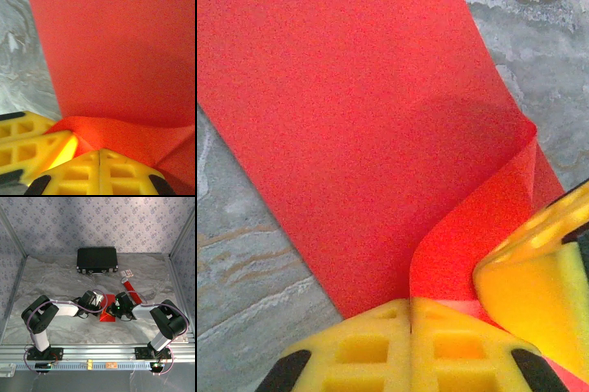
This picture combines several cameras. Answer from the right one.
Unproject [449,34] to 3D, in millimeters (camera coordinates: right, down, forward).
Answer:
(21, -59, 117)

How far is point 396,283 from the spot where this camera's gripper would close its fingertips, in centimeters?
1.0

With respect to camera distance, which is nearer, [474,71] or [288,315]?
[288,315]

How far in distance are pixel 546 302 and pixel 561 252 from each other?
0.57 inches

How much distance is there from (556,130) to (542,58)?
0.03 metres

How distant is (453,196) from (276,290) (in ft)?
0.20

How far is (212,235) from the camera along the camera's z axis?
80 millimetres

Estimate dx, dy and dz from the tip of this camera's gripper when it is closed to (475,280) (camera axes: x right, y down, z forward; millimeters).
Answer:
(21, -9, 6)

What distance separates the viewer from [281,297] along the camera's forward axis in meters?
0.08

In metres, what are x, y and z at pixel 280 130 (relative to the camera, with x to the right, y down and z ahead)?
(-0.031, -0.018, 0.090)

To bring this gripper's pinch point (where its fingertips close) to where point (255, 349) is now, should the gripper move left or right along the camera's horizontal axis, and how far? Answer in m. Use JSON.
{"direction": "left", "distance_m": 0.039}

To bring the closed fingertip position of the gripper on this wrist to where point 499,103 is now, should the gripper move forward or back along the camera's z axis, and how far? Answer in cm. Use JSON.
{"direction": "forward", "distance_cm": 2.8}

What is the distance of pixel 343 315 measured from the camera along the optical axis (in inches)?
3.49

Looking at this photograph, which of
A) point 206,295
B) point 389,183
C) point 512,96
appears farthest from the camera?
point 512,96

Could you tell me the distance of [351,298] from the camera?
0.295ft

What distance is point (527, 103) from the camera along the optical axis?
0.419ft

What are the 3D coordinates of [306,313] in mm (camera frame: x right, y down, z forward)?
(-23, 31, 86)

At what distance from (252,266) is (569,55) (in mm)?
155

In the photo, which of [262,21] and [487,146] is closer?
[262,21]

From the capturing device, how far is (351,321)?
0.248 feet

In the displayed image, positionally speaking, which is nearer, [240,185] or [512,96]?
[240,185]

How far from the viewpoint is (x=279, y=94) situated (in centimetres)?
9.1

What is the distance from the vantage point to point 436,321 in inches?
2.92

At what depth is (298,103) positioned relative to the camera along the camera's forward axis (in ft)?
0.30

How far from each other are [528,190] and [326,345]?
0.09m

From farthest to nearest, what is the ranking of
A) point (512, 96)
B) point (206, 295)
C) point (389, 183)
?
point (512, 96)
point (389, 183)
point (206, 295)
